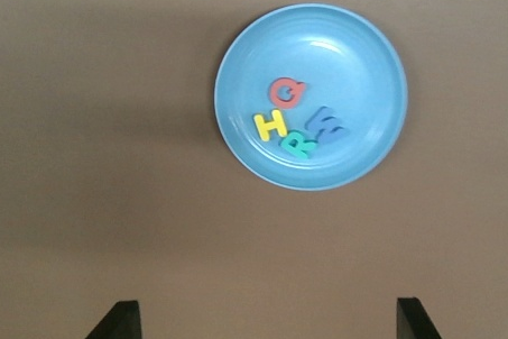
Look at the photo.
To line the gripper up with the blue plate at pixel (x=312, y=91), it needs to move 2.8cm to the right.
Looking through the wrist camera, the vertical separation between the gripper's forward line and the blue plate is 8.3cm up.
Seen from the camera, the blue plate lies at a depth of 46.3cm.
